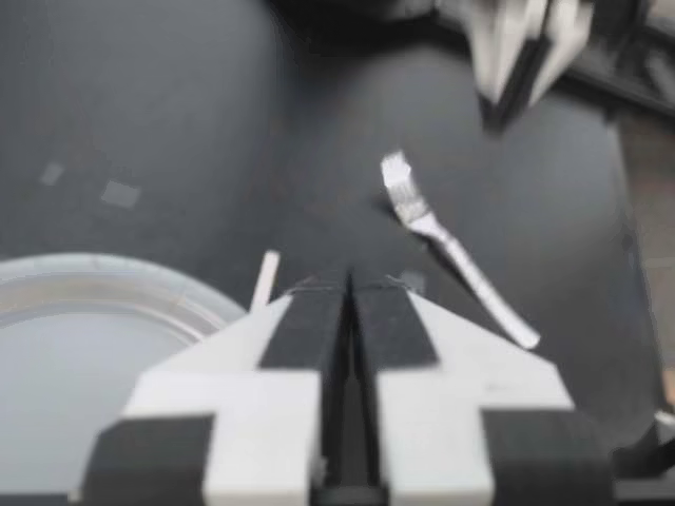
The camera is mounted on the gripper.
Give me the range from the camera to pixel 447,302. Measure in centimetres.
41.4 cm
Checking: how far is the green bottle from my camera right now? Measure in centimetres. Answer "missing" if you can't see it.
missing
